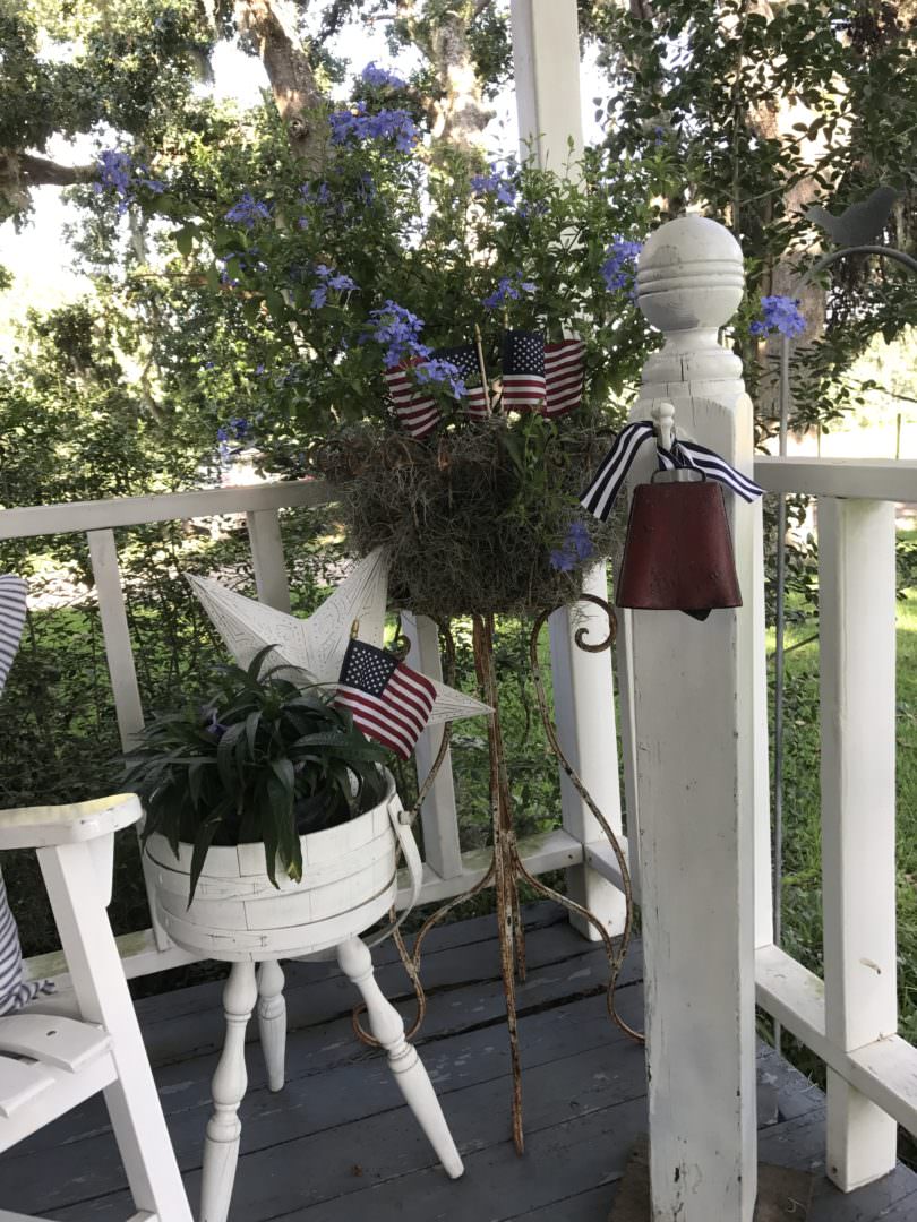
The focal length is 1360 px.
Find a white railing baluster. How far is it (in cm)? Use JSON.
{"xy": [857, 816], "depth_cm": 158.9}
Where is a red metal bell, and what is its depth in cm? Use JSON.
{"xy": [678, 548], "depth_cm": 132.1}
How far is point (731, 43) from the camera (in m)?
2.236
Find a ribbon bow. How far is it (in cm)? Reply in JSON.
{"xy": [668, 462], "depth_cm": 137.9}
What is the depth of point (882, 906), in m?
1.624
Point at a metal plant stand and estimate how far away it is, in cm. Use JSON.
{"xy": [510, 857], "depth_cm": 190.6}
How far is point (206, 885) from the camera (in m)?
1.553
